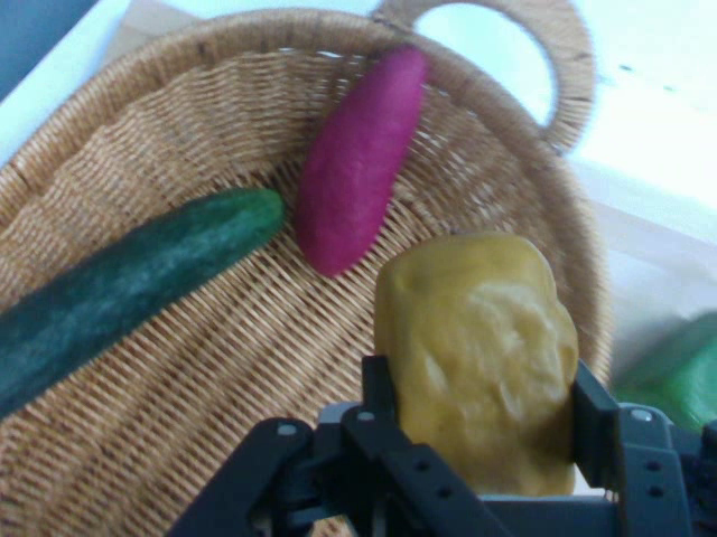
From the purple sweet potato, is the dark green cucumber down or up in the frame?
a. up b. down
b
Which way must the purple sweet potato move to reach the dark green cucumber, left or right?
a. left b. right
a
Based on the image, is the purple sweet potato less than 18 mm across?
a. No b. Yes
a
